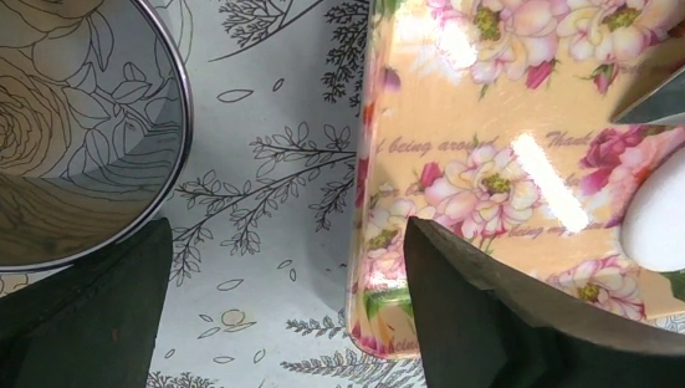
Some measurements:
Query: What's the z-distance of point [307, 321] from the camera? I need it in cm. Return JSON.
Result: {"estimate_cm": 18.3}
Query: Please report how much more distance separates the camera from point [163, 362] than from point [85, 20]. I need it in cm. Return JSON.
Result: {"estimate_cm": 6.2}
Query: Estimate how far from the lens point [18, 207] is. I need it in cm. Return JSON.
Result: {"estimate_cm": 11.8}
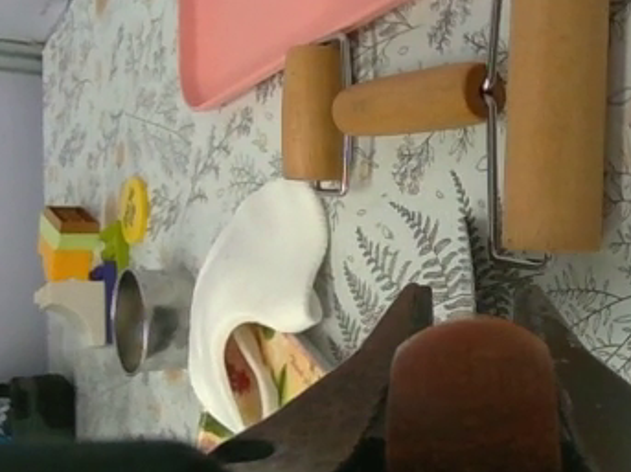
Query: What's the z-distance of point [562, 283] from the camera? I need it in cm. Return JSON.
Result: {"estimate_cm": 25.2}
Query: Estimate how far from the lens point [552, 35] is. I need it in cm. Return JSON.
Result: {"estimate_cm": 22.2}
